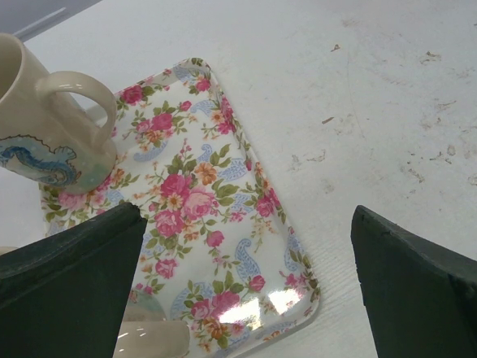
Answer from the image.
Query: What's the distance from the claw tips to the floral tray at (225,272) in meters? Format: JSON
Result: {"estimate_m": 0.165}
